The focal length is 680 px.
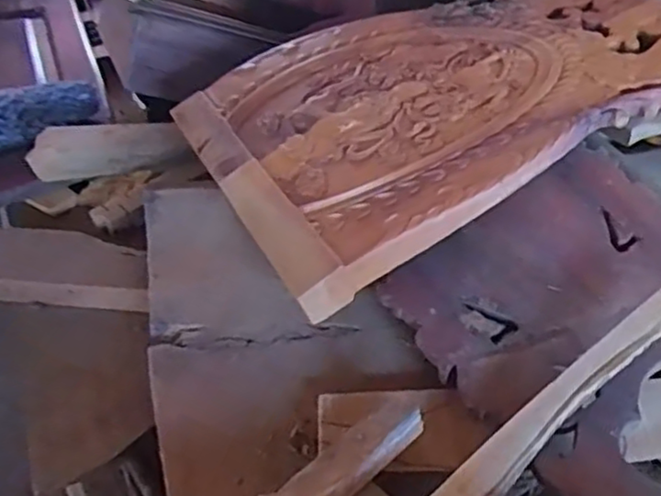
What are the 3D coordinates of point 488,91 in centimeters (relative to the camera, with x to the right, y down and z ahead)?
(16.0, -15.8, 66.5)

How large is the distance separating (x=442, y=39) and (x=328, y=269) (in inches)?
13.94

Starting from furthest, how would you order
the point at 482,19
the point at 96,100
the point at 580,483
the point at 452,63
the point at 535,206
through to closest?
the point at 96,100 → the point at 482,19 → the point at 452,63 → the point at 535,206 → the point at 580,483

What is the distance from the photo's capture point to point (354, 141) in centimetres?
64.4

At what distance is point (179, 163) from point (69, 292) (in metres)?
0.204

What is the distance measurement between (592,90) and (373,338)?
33.0 centimetres

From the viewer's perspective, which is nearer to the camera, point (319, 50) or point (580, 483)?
point (580, 483)

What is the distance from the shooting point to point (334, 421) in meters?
0.545

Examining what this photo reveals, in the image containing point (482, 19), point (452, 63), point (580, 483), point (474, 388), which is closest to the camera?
point (580, 483)

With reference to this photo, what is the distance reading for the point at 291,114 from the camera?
69.2 cm

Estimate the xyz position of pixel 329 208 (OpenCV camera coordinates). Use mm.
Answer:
(1, -35, 595)

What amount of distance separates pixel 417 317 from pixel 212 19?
0.565 metres

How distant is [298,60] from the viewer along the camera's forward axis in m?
0.766

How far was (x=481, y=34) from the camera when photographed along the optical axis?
0.760 meters

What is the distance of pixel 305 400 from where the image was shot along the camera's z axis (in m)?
0.583

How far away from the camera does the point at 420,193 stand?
1.887 ft

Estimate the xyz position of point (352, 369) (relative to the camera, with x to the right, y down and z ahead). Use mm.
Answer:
(22, 105, 597)

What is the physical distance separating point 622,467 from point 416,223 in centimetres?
24.0

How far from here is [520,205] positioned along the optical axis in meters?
0.631

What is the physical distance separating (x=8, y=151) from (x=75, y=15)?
0.440m

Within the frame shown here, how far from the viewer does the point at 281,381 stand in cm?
59.8

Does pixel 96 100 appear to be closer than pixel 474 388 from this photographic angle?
No

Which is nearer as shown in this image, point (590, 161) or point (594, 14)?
point (590, 161)
